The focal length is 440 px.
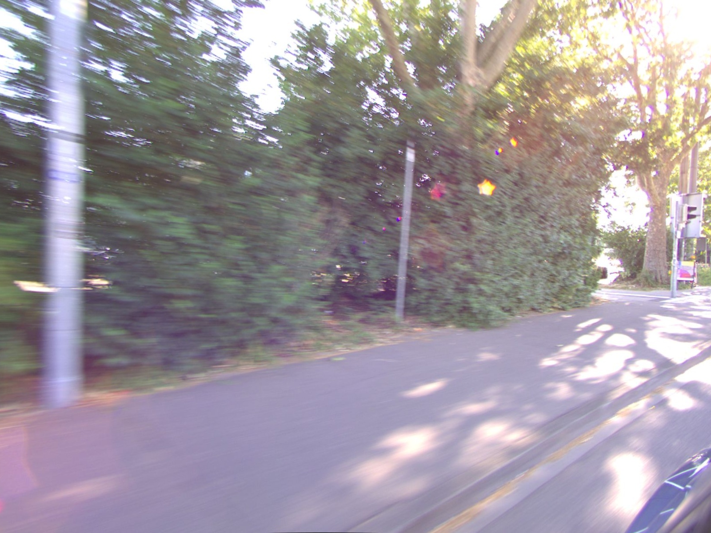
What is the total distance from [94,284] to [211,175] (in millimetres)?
1680

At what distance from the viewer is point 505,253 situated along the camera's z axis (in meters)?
8.45

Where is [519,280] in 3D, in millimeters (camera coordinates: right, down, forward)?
(3244, 268, 9071)

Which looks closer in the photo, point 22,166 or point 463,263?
point 22,166

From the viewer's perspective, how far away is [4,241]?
3541 millimetres

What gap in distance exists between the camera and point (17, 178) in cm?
387

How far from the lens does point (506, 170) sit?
8.96 meters

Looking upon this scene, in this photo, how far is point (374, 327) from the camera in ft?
23.0

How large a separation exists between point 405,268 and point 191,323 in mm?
4318

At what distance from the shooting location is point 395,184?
7690 millimetres

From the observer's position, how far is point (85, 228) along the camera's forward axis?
4198mm

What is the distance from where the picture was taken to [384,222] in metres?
9.58

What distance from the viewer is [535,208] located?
9.58m

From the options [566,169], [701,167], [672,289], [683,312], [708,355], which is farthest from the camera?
[701,167]

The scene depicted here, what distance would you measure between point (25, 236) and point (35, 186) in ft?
5.07

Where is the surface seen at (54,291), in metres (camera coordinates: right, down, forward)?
(-2.86, 0.23, 4.00)

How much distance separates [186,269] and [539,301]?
8.24m

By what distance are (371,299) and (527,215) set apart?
3.38 metres

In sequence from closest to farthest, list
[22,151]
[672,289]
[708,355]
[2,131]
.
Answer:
[22,151], [2,131], [708,355], [672,289]

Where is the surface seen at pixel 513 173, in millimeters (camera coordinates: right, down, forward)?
(2958, -1685, 8523)

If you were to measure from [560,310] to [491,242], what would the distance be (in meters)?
2.46

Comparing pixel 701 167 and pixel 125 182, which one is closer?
pixel 125 182
